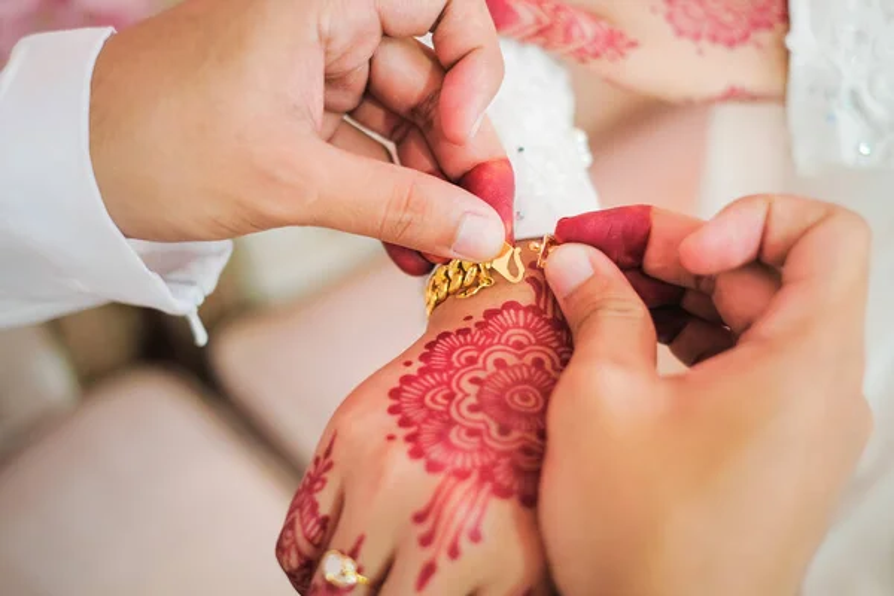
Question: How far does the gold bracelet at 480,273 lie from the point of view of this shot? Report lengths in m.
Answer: It's roughly 0.40 meters from the lens.

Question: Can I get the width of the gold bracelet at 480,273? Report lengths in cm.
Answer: The gold bracelet at 480,273: about 1 centimeter.

